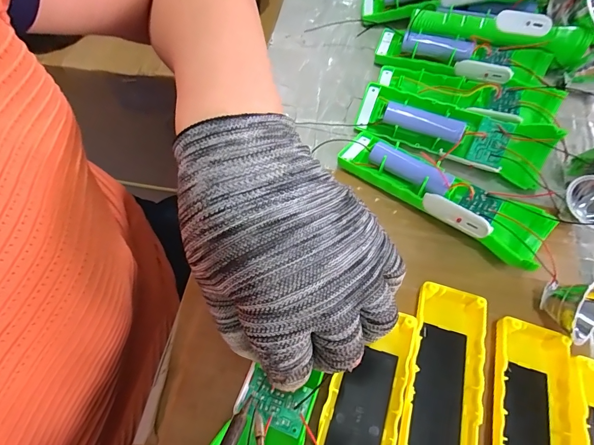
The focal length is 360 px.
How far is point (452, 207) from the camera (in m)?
0.260
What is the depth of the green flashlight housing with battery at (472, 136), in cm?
30.3
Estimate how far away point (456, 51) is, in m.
0.332
